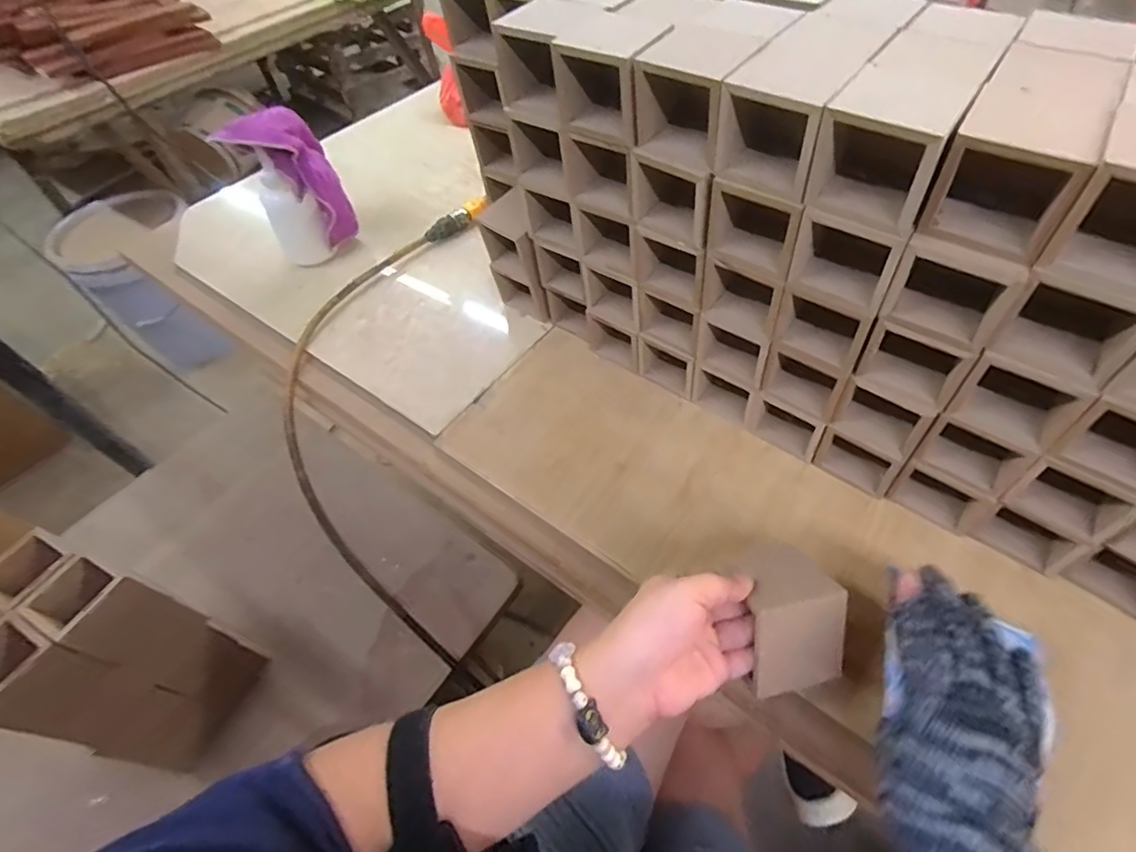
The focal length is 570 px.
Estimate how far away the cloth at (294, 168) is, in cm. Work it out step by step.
Endpoints: (232, 120), (358, 233)
Physical size: about 19.9 cm
Size in pixels = sqrt((358 - 232)^2 + (233 - 120)^2) = 169 px
Distance from the camera = focal length * physical size / size in pixels = 570 * 19.9 / 169 = 67.1 cm
